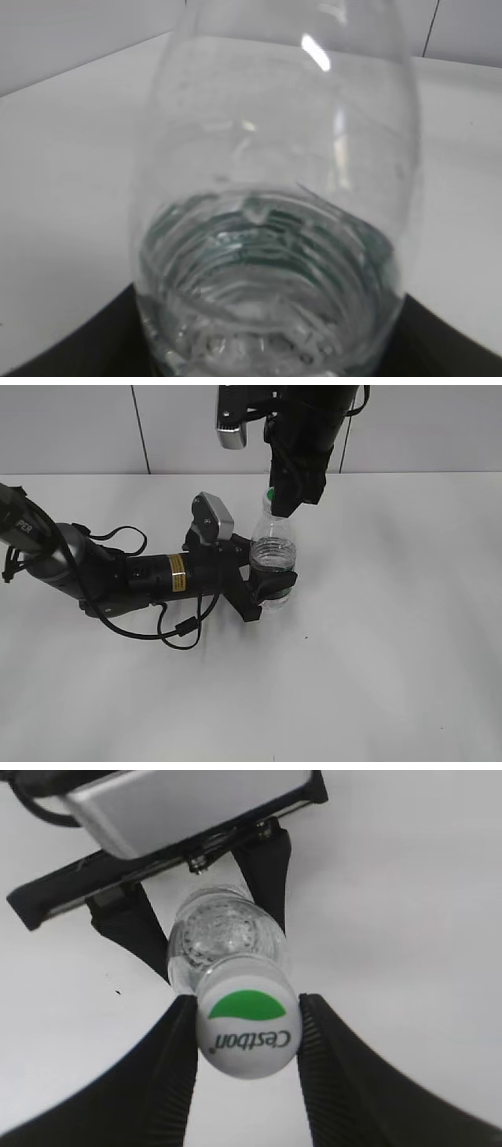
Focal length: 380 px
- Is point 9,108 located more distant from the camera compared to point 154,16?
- no
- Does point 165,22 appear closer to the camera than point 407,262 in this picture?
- no
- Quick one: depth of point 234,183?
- 0.279 m
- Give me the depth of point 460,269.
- 0.221 m
